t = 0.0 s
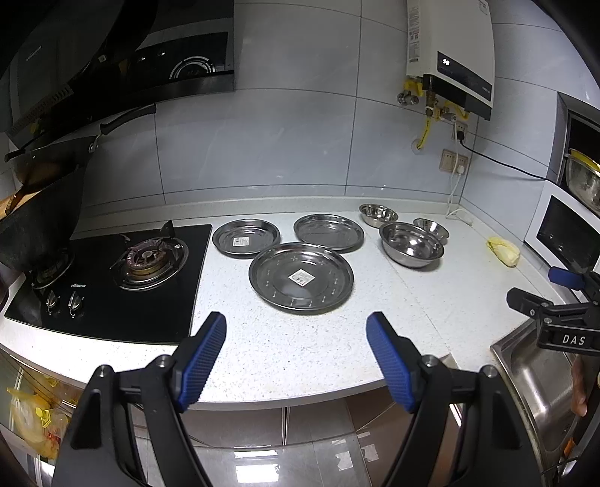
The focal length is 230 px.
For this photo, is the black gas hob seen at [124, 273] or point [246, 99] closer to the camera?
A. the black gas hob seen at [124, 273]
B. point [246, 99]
A

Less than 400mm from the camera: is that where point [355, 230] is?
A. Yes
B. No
B

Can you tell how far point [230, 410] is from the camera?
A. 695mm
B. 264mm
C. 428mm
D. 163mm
B

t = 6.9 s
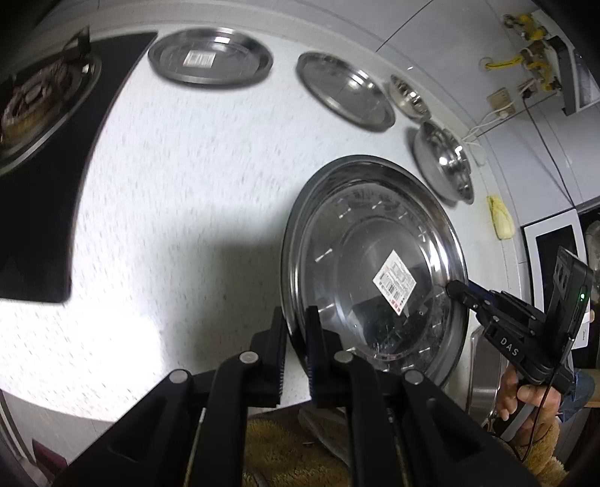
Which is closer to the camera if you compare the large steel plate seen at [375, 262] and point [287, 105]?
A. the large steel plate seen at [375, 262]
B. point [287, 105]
A

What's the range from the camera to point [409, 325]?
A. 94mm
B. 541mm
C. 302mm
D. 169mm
D

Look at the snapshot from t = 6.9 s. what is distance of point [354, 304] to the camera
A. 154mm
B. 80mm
A

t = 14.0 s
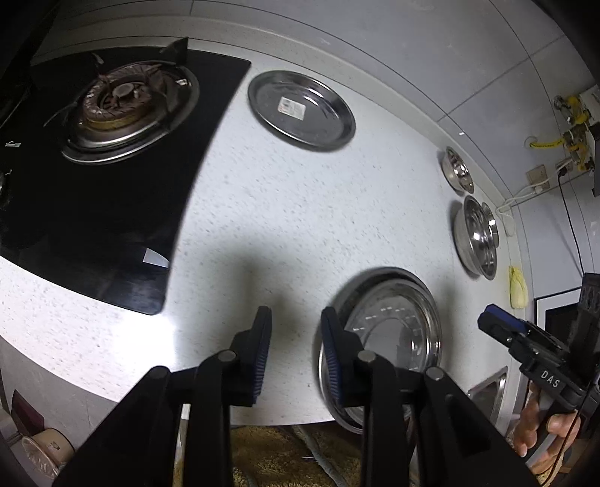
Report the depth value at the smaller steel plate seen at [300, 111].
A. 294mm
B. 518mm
A

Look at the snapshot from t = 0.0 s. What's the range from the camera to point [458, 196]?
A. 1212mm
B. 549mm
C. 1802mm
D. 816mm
D

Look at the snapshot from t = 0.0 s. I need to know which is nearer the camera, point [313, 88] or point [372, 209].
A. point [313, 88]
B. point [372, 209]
A

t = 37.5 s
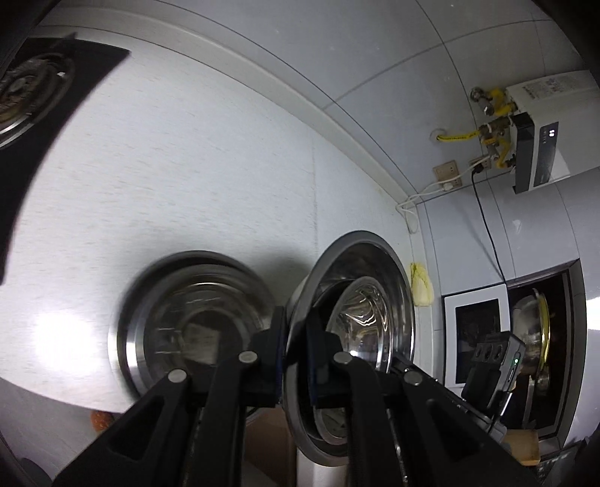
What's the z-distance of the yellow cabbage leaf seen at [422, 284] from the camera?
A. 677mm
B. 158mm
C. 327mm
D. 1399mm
A

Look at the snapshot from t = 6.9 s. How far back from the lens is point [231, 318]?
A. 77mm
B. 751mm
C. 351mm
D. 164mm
D

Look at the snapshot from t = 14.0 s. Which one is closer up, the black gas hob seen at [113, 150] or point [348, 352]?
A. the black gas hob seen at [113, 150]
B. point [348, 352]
B

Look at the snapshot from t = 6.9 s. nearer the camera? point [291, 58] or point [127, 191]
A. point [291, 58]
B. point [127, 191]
B

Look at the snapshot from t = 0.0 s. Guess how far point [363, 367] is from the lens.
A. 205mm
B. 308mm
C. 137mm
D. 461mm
B

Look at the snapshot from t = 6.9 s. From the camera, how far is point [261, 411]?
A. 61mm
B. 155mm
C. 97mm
B

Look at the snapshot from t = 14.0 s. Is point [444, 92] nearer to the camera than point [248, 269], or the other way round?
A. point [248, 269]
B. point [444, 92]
A

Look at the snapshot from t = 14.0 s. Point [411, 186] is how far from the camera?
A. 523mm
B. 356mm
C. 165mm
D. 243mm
B

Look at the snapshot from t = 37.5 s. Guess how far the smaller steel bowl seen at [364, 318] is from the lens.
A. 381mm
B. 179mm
B

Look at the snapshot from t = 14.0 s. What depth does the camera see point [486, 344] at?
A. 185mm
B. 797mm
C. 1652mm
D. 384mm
D

